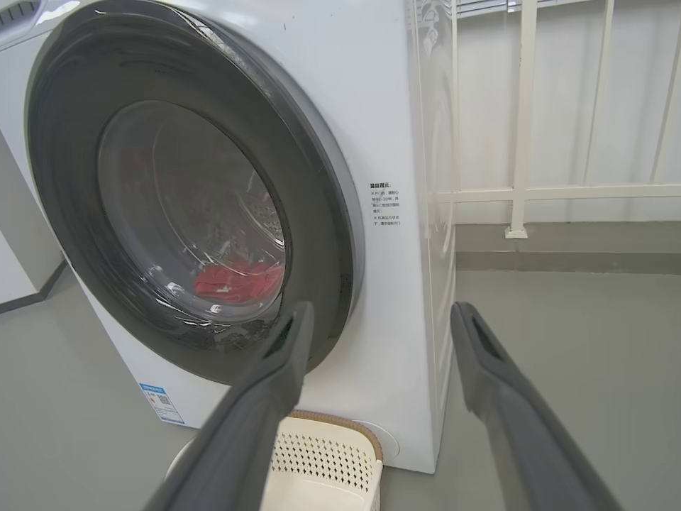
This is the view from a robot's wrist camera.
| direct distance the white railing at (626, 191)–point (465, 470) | 940 millimetres |
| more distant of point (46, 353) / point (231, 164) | Point (46, 353) |
